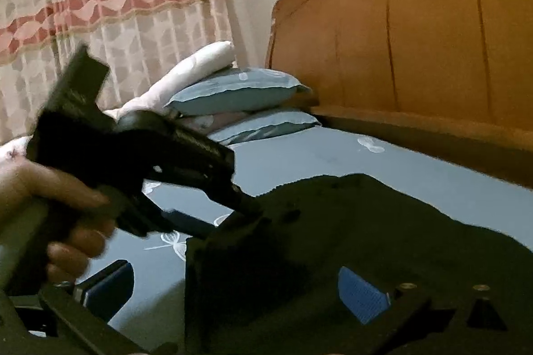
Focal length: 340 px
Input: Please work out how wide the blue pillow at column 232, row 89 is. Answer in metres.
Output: 0.14 m
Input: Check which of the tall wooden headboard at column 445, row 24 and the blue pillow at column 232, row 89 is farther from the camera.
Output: The blue pillow
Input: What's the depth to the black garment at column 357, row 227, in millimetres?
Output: 262 mm
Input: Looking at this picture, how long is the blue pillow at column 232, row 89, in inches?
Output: 16 in
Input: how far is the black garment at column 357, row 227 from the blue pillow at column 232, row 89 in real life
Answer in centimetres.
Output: 80 cm
